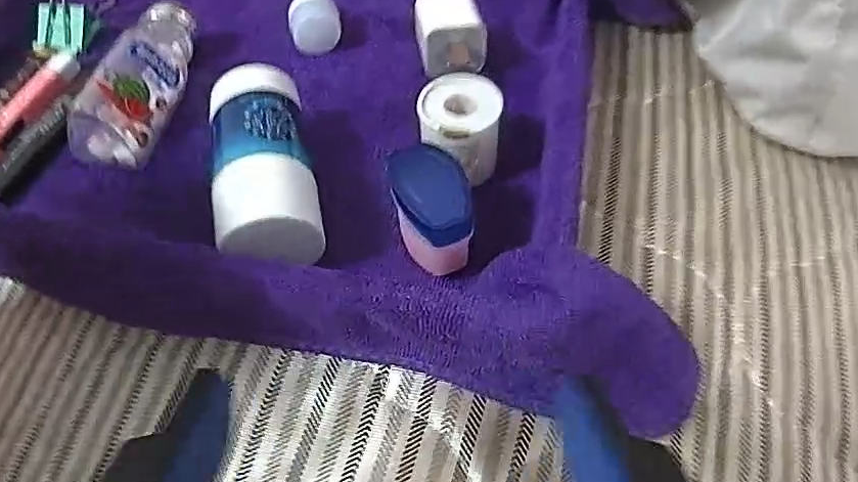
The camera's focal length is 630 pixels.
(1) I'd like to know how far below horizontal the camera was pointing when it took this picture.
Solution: around 55 degrees
